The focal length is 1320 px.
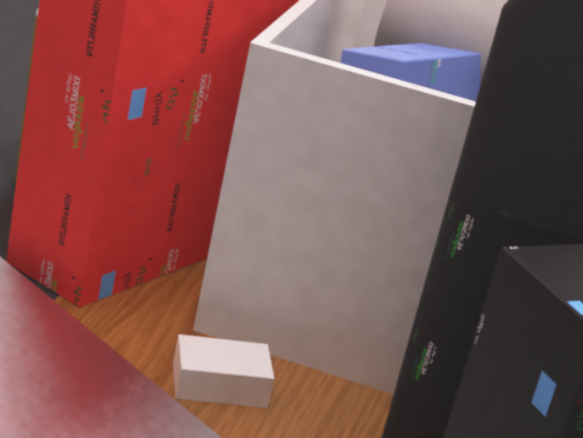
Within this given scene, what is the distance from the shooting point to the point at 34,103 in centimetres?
71.4

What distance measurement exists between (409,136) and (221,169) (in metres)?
0.161

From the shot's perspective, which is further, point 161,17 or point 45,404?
point 161,17

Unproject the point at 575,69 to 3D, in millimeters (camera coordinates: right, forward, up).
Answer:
(116, 536, 61)

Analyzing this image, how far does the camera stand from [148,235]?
2.475 ft

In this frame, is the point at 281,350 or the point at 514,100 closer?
the point at 514,100

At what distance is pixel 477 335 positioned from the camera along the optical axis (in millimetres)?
506

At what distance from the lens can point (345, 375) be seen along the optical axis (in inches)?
28.35

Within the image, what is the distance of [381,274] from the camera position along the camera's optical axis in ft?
2.271

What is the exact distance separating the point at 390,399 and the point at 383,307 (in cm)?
5.2

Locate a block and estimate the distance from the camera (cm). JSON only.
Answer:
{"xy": [222, 371], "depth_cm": 66.7}

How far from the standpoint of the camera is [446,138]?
0.656m

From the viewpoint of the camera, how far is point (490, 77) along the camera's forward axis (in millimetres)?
572

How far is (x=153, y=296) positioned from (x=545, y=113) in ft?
0.968

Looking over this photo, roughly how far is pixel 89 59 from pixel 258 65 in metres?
0.089

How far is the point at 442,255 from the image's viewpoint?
0.605m

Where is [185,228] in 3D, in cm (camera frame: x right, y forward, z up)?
(-6.3, 78.1, -0.5)
